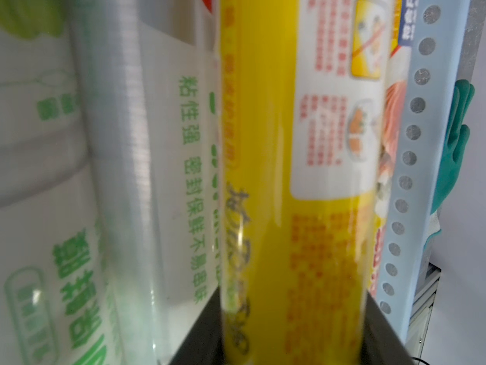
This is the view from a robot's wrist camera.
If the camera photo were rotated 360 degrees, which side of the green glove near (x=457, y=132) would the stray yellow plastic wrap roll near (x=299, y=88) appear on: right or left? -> left
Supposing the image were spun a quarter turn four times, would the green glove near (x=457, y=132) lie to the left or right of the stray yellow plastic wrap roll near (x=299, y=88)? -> right
